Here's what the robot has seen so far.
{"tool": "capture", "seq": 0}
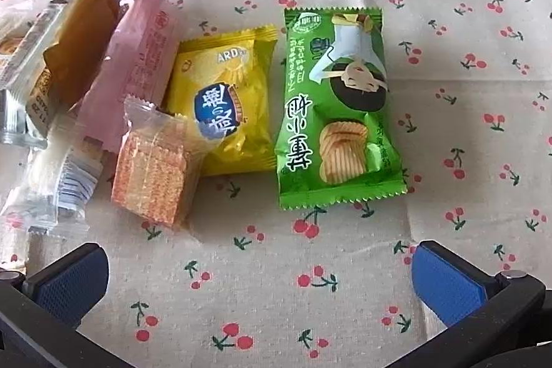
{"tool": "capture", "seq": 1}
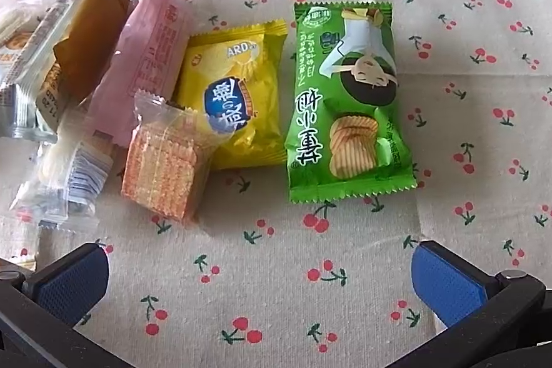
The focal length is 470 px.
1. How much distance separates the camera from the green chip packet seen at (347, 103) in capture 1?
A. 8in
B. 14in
A
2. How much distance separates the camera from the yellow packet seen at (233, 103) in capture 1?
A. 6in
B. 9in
B
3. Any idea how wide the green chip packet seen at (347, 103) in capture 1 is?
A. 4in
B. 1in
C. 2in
C
